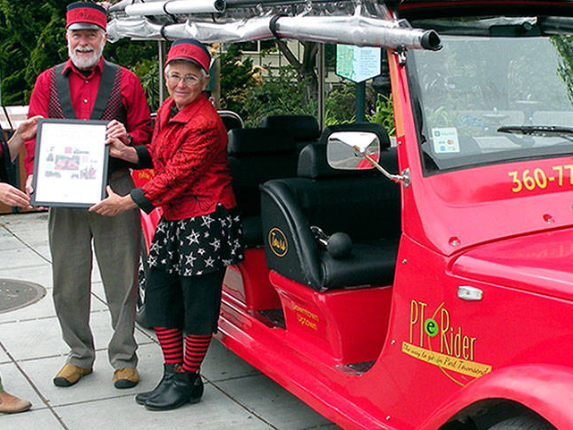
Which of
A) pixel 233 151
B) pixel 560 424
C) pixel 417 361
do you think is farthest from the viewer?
pixel 233 151

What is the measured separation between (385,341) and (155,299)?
1712mm

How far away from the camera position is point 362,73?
575cm

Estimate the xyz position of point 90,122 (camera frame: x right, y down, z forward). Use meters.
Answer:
(-1.07, -0.51, 5.46)

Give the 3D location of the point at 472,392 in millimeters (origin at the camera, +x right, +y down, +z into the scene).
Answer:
(667, 639, 3408)

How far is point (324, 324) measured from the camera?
472 cm

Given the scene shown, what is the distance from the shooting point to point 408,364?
3930mm

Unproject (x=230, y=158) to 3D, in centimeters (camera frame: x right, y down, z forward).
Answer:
(-36, -36, 630)

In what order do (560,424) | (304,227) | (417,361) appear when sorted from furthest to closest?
(304,227) → (417,361) → (560,424)

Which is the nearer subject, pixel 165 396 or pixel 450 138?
pixel 450 138

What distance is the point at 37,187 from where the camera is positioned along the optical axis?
17.7 feet

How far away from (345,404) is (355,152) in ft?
4.01

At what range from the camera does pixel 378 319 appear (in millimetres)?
4686

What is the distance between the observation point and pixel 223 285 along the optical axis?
6.11 meters

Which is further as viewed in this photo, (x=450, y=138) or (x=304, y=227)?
(x=304, y=227)

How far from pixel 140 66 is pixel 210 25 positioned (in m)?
12.7

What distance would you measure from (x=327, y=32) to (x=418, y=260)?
106cm

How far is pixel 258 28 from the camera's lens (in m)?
4.77

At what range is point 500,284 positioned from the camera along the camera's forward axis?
11.3ft

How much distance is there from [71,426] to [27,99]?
16201mm

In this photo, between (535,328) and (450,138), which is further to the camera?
(450,138)

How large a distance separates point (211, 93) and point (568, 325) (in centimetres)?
462

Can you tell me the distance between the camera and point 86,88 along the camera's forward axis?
5754 millimetres
